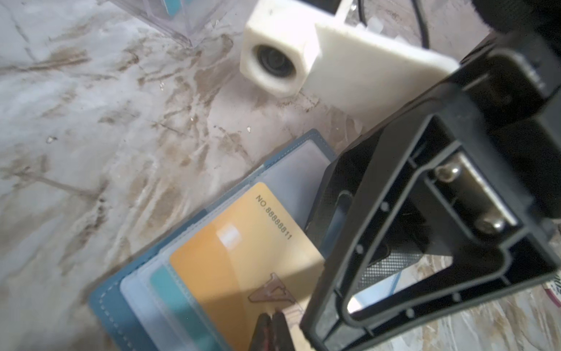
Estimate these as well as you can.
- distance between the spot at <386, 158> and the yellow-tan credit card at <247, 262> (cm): 6.9
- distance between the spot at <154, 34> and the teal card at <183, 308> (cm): 16.4
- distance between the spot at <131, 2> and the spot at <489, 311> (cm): 32.0
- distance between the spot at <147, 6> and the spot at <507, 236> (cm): 21.8
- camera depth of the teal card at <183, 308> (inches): 3.8
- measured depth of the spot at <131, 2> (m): 0.168
